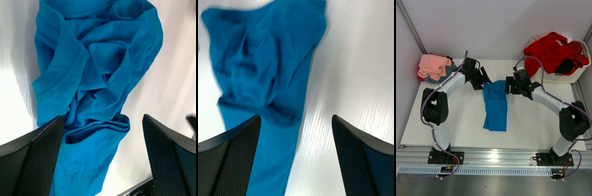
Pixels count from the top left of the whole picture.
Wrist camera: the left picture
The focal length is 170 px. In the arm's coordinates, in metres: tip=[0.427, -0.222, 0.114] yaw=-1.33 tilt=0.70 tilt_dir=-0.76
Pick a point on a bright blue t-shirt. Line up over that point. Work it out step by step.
Bright blue t-shirt: at (94, 73)
Going straight down, the gripper lands at: (74, 95)
Offset right in the picture ~ 0.030 m
Offset up in the picture ~ 0.015 m
Picture right, in the arm's axes = (cos(yaw), sin(yaw)) = (cos(-1.33), sin(-1.33)) = (0.238, -0.971)
Picture up, in the arm's axes = (-sin(yaw), cos(yaw)) = (0.971, 0.238)
Move = offset right * picture right + offset up * picture up = 0.030 * (0.238, -0.971) + 0.015 * (0.971, 0.238) = (0.022, -0.026) m
Goal = tip + move = (0.427, -0.222) + (0.022, -0.026) = (0.449, -0.248) m
Distance to move = sqrt(0.022**2 + (-0.026)**2) = 0.034 m
Already lined up (within 0.02 m)? 0.034 >= 0.02, so no
